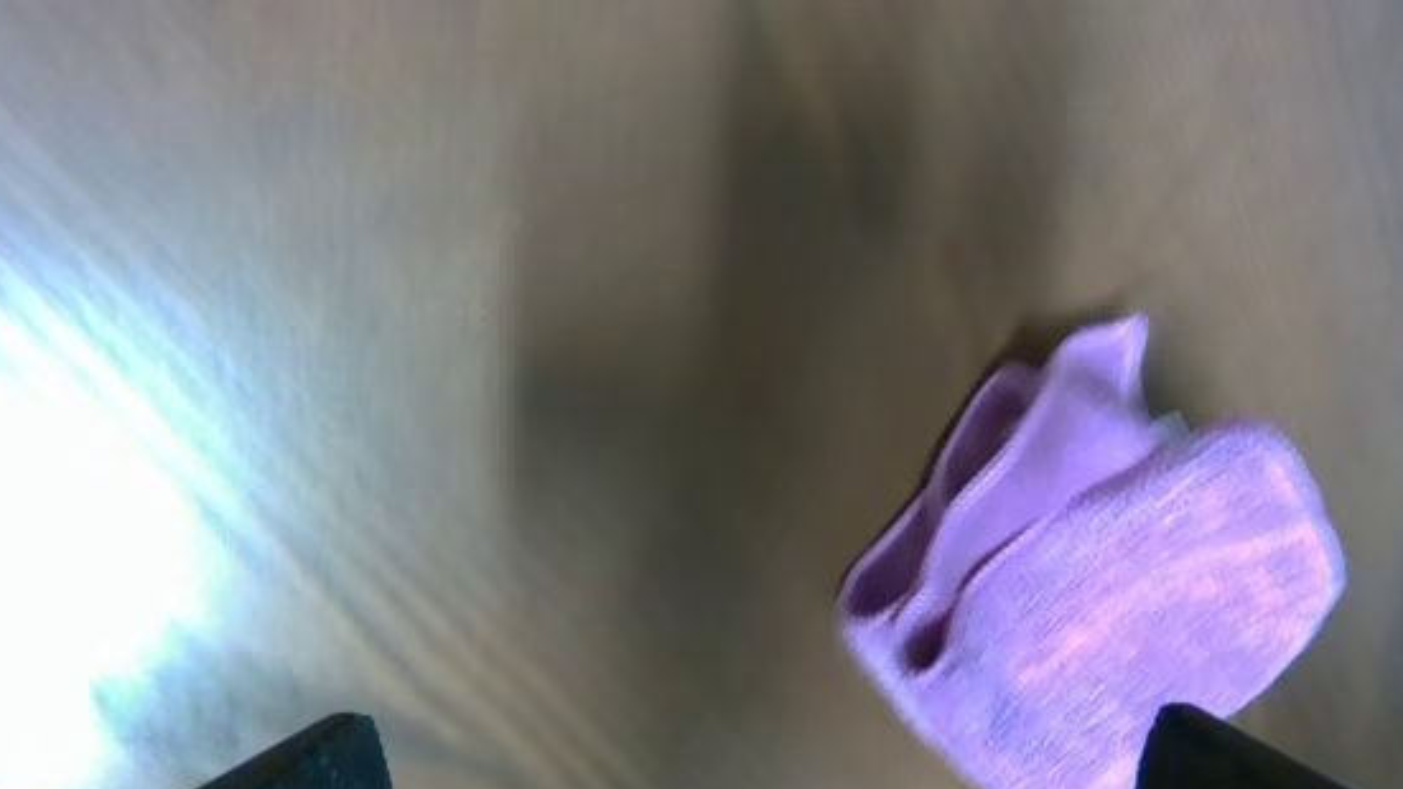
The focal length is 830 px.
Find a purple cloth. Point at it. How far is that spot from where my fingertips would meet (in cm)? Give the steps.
Where the fingertips would meet: pixel (738, 752), depth ≈ 9.5 cm
Purple cloth: pixel (1093, 584), depth ≈ 24.3 cm
Ahead = object depth − fingertip depth = 24.3 − 9.5 = 14.8 cm
Right of the fingertips ≈ 10.3 cm
Down from the fingertips ≈ 0.3 cm
Total distance = √(ahead² + right² + down²) = √(14.8² + 10.3² + 0.3²) = 18.0 cm
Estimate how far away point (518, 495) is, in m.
0.21
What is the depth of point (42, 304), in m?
0.17
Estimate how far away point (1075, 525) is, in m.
0.24
